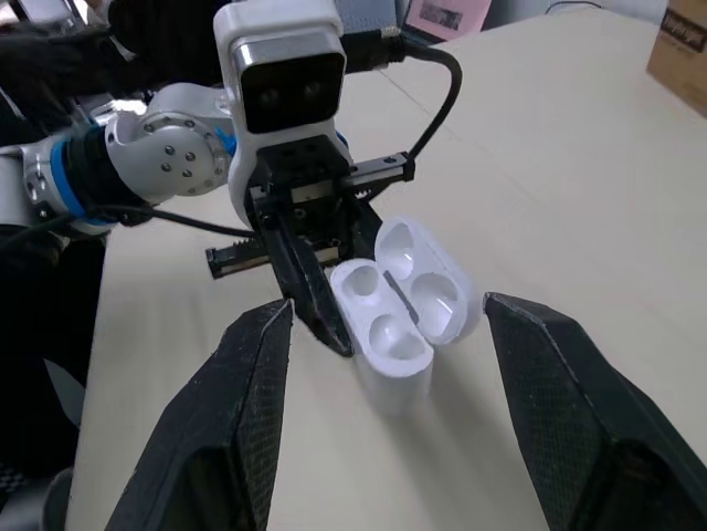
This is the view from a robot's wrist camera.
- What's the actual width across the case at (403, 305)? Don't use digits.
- forty millimetres
